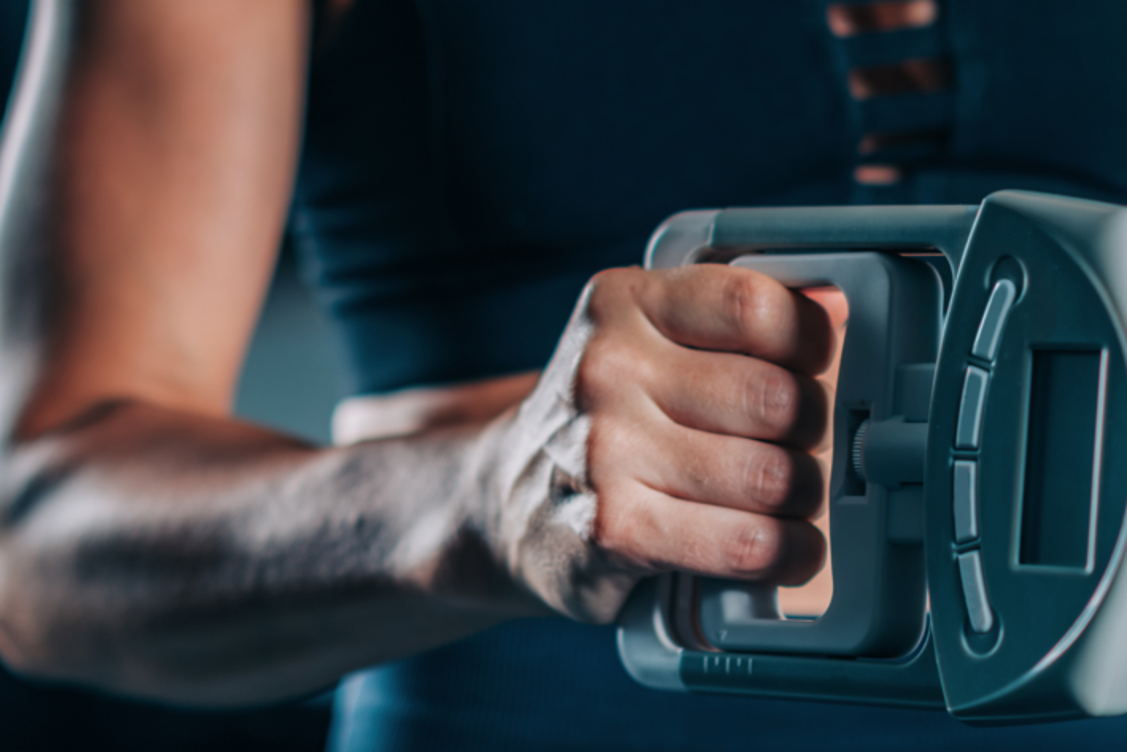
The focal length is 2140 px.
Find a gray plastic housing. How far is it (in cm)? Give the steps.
Position in the image: (1000, 466)
Edges: (843, 700), (1116, 207)
Size in pixels = sqrt((1116 - 843)^2 + (700 - 207)^2) = 564 px
Real size ≈ 13.0 cm
Depth = focal length * real size / size in pixels = 2140 * 13.0 / 564 = 49.3 cm
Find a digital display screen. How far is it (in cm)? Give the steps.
Position in the image: (1062, 458)
Edges: (1054, 566), (1070, 350)
Size in pixels = sqrt((1070 - 1054)^2 + (566 - 350)^2) = 217 px
Real size ≈ 4.9 cm
Depth = focal length * real size / size in pixels = 2140 * 4.9 / 217 = 48.3 cm
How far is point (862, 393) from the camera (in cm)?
53.2
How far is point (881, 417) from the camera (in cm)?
52.7
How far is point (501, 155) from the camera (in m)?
0.710
